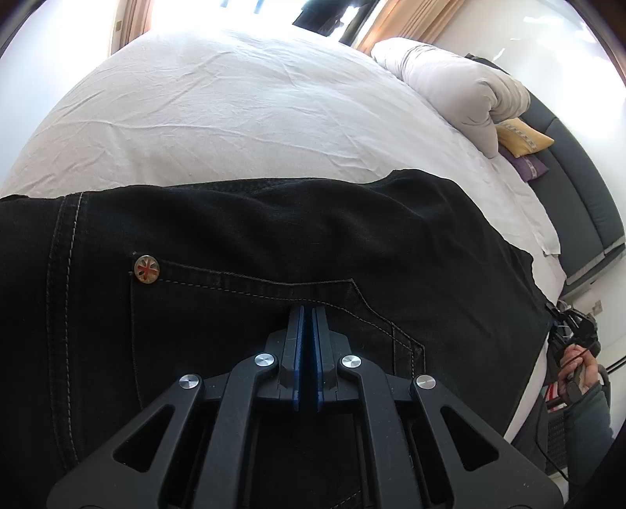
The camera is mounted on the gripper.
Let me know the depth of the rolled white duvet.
769mm
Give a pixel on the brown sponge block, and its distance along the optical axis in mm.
not in view
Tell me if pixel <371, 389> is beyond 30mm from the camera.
yes
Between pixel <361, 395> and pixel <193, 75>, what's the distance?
312mm
